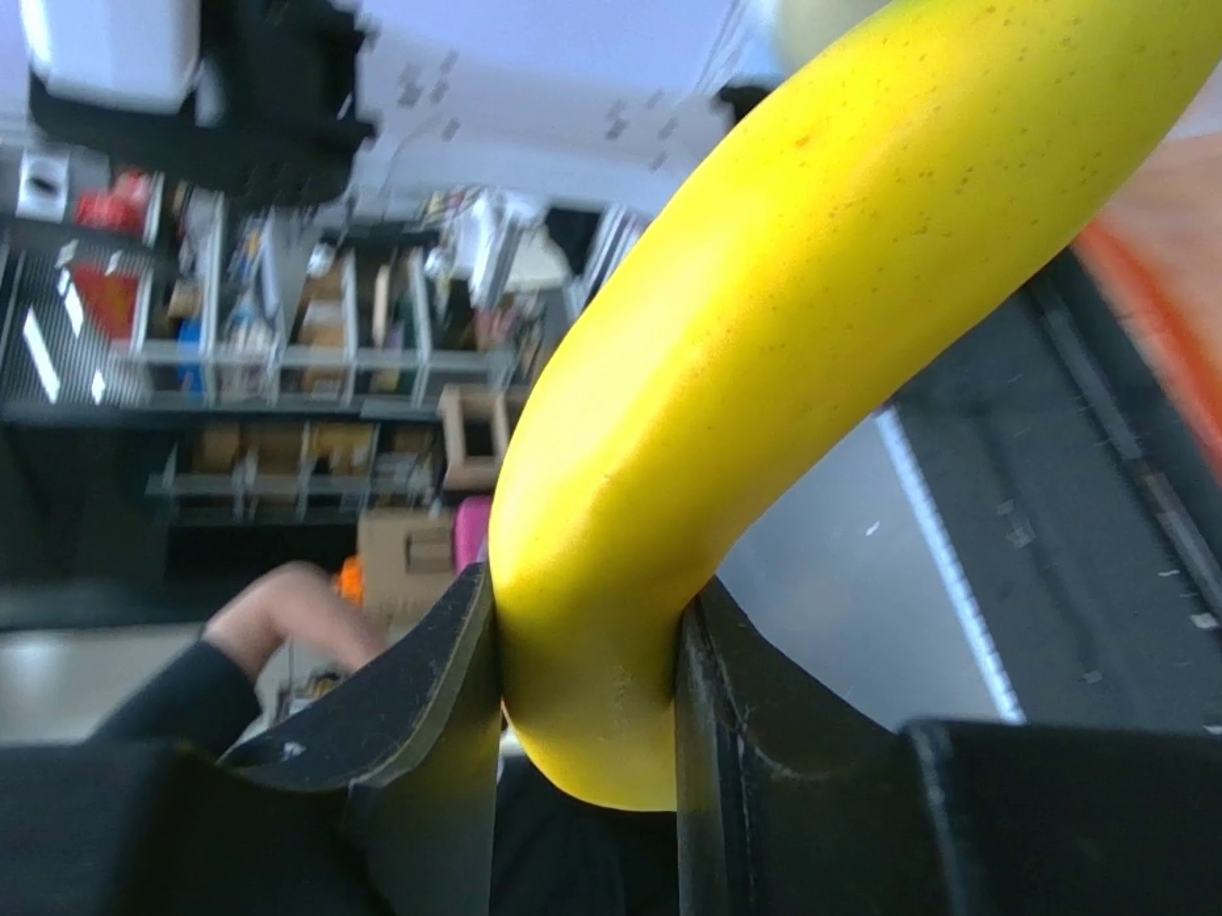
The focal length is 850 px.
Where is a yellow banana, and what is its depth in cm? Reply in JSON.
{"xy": [921, 166], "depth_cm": 7.9}
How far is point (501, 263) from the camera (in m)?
1.390
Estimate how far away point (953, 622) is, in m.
0.494
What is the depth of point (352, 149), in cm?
37.8
